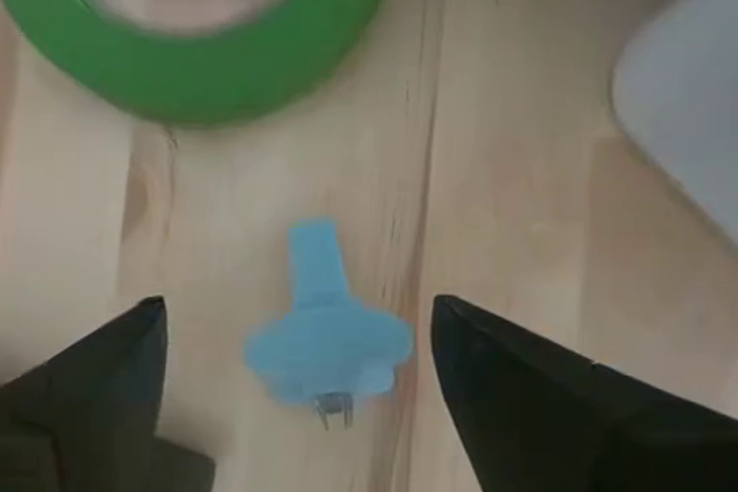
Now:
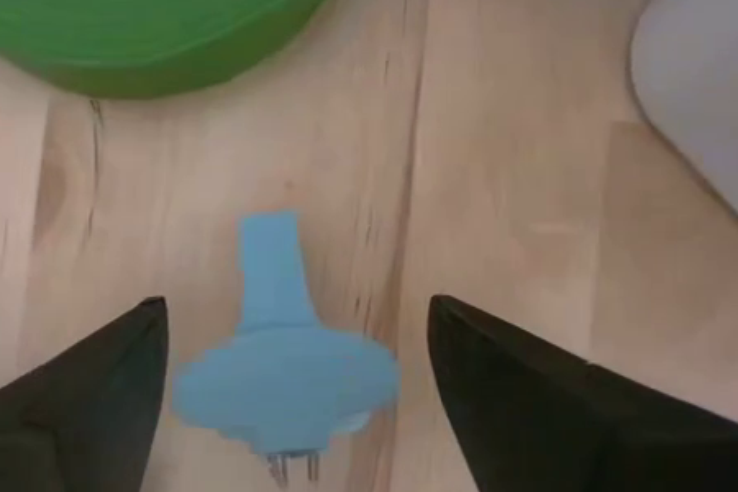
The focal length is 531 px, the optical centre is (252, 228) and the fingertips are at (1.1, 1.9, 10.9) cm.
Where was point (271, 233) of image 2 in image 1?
[315, 233]
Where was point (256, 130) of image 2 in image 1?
[299, 149]
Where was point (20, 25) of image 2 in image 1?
[119, 74]
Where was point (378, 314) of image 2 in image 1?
[400, 300]
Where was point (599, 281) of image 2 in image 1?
[586, 273]
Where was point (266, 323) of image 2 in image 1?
[311, 304]
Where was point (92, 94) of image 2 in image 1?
[167, 122]
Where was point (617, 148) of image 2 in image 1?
[600, 161]
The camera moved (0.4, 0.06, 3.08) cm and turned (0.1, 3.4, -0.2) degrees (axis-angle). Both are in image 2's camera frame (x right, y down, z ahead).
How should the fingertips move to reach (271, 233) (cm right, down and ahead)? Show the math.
Match in image 1: (315, 233)
Lens distortion: small
Corrected for the turn = (315, 233) rotated by (-0.1, -3.4, 0.2) degrees = (283, 234)
Parallax in x = 283 − 271 = 12 px
Pixels from centre = 283 − 252 = 31 px
Depth = (focal length × move right − pixels from centre × move ahead) ÷ parallax = (531 × 0.4 − 31 × 3.08) ÷ 12 = (212.4 − 95.48) ÷ 12 = 116.92 ÷ 12 = 9.7 cm
Right of the camera = (x − centre x) × depth ÷ focal length = (271 − 252) × 9.7 ÷ 531 = 0.3 cm
Down from the camera = (y − centre y) × depth ÷ focal length = (233 − 228) × 9.7 ÷ 531 = 0.1 cm
From the fingertips = (right, down, depth) − fingertips = (0.3, 0.1, 9.7) − (1.1, 1.9, 10.9) = (-0.8, -1.8, -1.2) cm
Between the fingers? no
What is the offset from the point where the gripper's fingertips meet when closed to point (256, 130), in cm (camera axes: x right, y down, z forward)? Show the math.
Match in image 1: (299, 149)
Lens distortion: small
Corrected for the turn = (299, 149) rotated by (-0.1, -3.4, 0.2) degrees = (268, 150)
Parallax in y = 150 − 130 = 20 px
Pixels from centre = 150 − 228 = -78 px
Depth = (focal length × move down − pixels from centre × move ahead) ÷ parallax = (531 × 0.06 − (-78) × 3.08) ÷ 20 = (31.86 − (-240.24)) ÷ 20 = 272.1 ÷ 20 = 13.6 cm
Right of the camera = (x − centre x) × depth ÷ focal length = (256 − 252) × 13.6 ÷ 531 = 0.1 cm
Down from the camera = (y − centre y) × depth ÷ focal length = (130 − 228) × 13.6 ÷ 531 = -2.5 cm
From the fingertips = (right, down, depth) − fingertips = (0.1, -2.5, 13.6) − (1.1, 1.9, 10.9) = (-1.0, -4.4, 2.7) cm
Between the fingers? no
